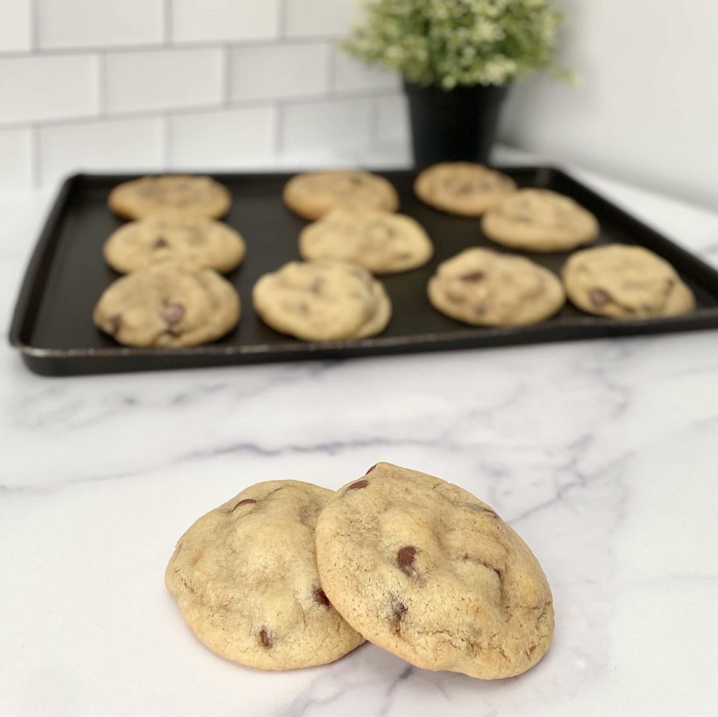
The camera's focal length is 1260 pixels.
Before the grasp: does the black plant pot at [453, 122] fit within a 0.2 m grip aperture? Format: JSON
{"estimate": true}

